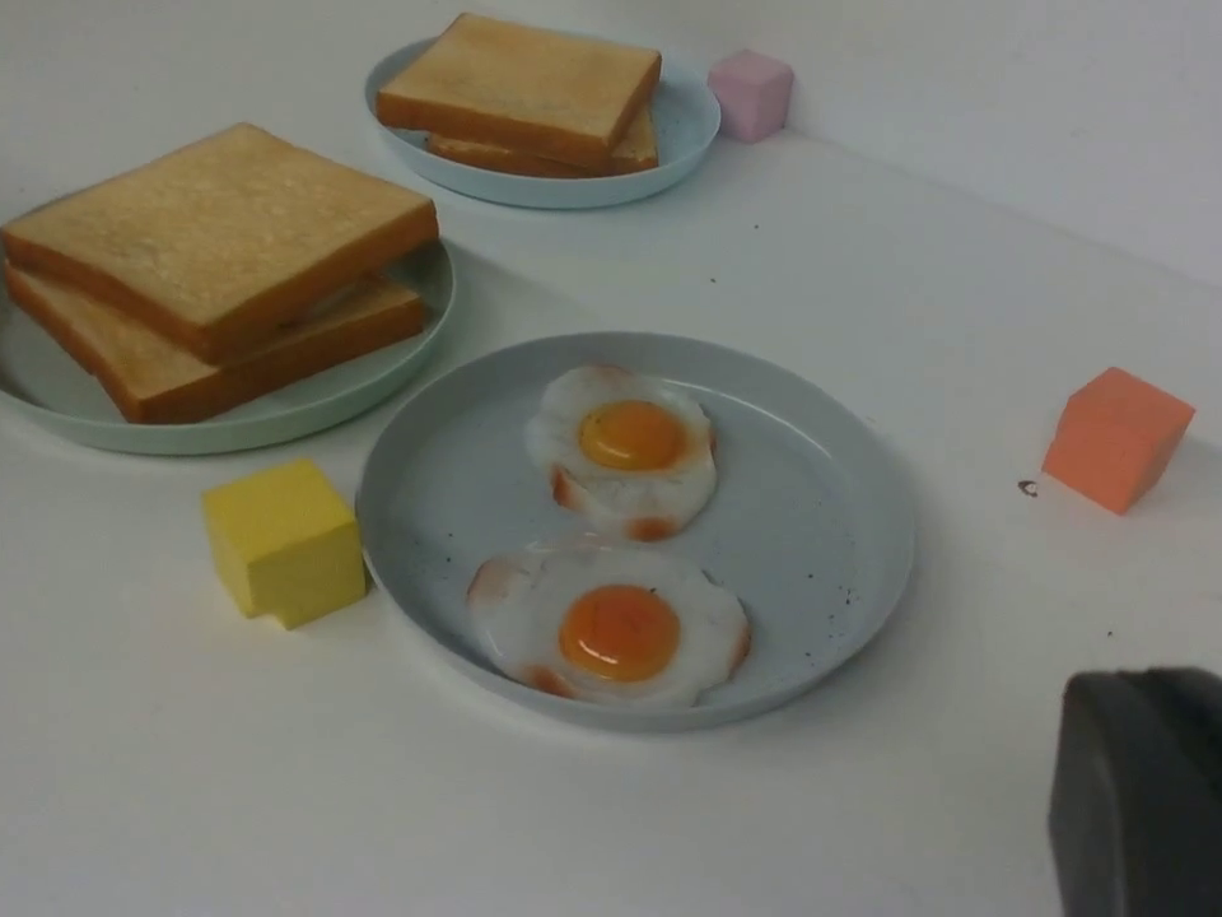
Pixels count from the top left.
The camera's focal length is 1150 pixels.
Let me know whether the yellow block @ (283, 530) exceeds 6 centimetres in width. Return a boolean.
=> false
